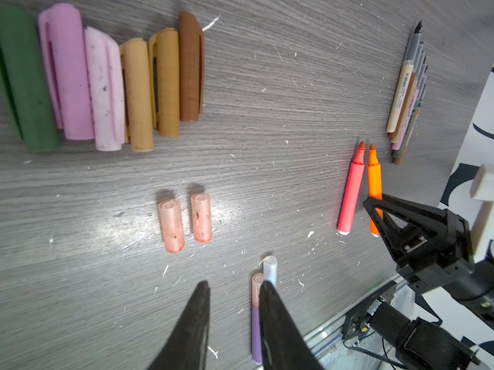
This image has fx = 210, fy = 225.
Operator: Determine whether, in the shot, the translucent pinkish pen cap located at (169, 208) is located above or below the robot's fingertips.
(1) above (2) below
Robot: (1) above
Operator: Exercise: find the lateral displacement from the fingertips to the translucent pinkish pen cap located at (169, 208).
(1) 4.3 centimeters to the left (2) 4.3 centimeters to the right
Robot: (1) 4.3 centimeters to the left
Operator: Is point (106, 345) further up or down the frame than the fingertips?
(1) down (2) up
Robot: (1) down
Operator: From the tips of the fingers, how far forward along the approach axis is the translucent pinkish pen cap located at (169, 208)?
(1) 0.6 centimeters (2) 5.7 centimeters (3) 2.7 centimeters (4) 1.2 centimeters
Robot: (2) 5.7 centimeters
